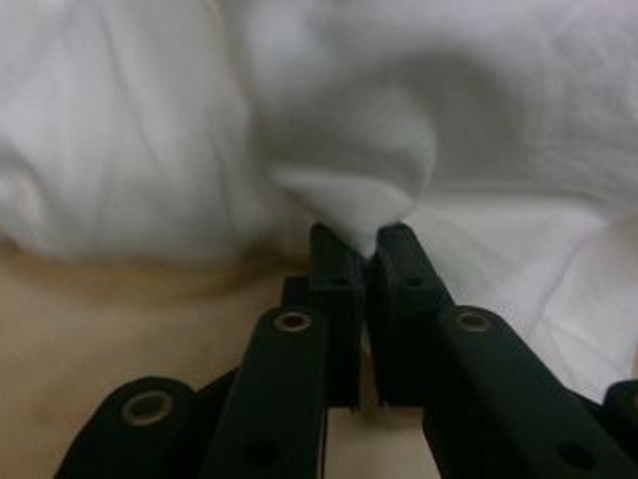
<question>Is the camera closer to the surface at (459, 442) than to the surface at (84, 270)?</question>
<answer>Yes.</answer>
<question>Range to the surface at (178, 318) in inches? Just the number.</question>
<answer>4.4</answer>
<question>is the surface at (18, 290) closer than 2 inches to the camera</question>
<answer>No.</answer>
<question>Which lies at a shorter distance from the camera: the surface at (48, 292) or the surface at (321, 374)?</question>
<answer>surface at (321, 374)</answer>
